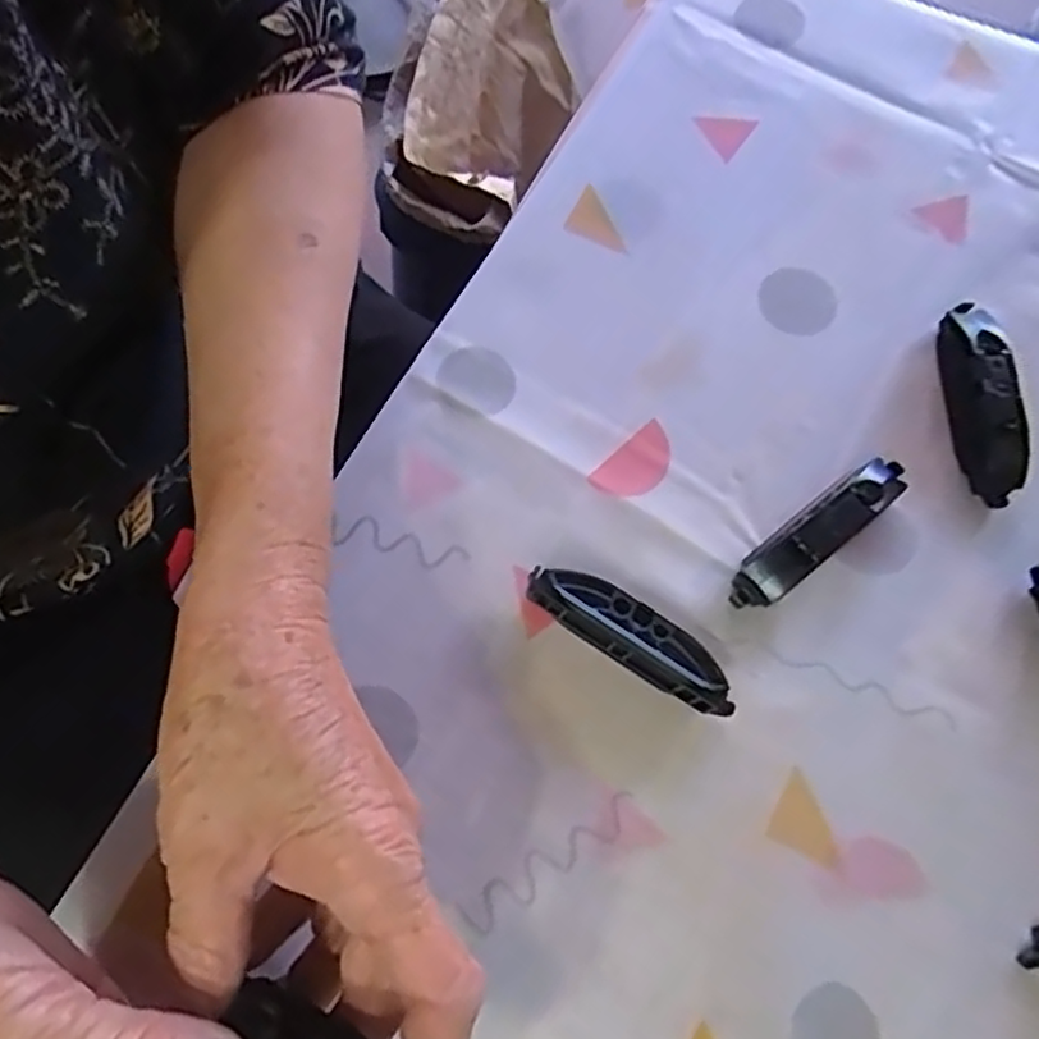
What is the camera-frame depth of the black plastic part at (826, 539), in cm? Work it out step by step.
Edges: (731, 603), (898, 464)
Physical size parallel to the image plane ≈ 8.1 cm
Size in pixels = √((898 - 731)² + (603 - 464)²) = 217 px
Focal length ≈ 820 px
Depth = focal length · physical size / size in pixels = 820 · 8.1 / 217 = 30.6 cm
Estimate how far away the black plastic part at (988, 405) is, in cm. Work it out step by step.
Edges: (965, 302), (1007, 507)
Physical size parallel to the image plane ≈ 8.1 cm
Size in pixels = √((1007 - 965)² + (507 - 302)²) = 209 px
Depth = focal length · physical size / size in pixels = 820 · 8.1 / 209 = 31.8 cm
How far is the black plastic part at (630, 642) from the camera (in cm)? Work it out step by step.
Edges: (531, 571), (735, 705)
Physical size parallel to the image plane ≈ 8.8 cm
Size in pixels = √((735 - 531)² + (705 - 571)²) = 244 px
Depth = focal length · physical size / size in pixels = 820 · 8.8 / 244 = 29.6 cm
